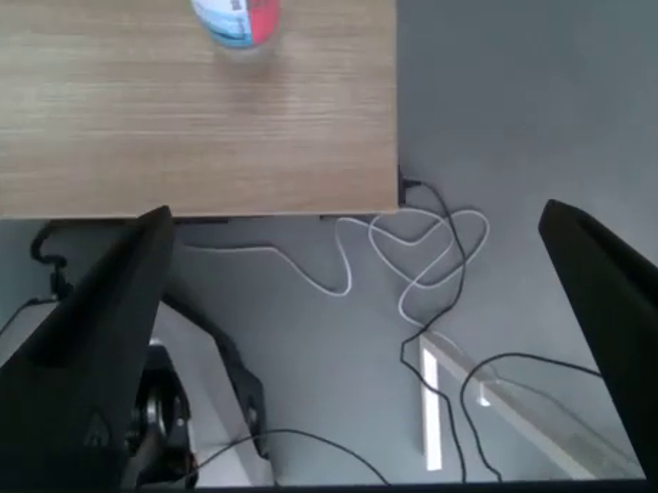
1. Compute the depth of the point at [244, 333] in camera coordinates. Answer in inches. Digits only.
42.6
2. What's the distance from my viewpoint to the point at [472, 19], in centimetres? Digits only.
115.3
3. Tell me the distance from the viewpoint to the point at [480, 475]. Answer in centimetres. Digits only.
114.6
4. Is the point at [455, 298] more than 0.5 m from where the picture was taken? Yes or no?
yes
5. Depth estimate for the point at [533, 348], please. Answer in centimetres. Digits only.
116.9
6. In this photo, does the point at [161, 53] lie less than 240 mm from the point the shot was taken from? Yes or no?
no
